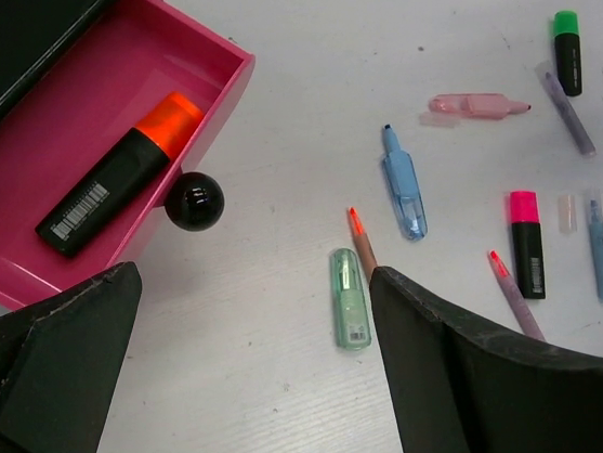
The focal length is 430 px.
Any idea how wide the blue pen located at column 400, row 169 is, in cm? I'd put it at 2.5 cm.
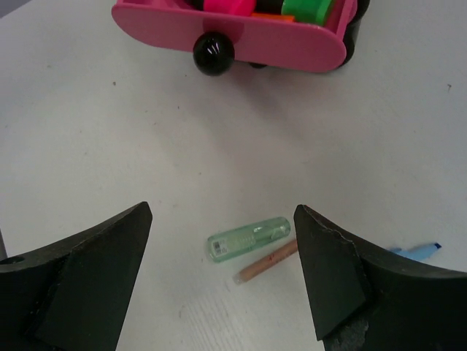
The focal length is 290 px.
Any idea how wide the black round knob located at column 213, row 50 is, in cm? I'd put it at 2.8 cm.
